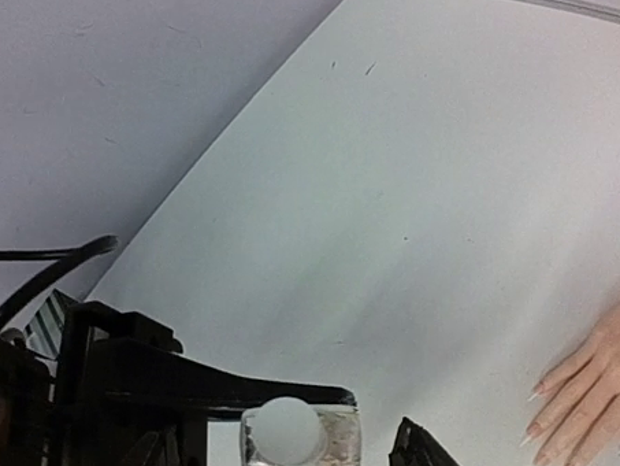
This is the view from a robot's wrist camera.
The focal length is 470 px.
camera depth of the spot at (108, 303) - 59.4cm
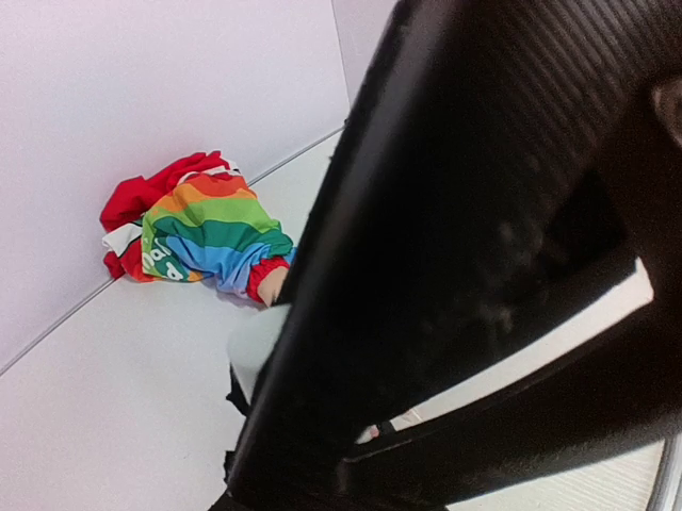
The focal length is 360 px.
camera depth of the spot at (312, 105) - 79.3cm
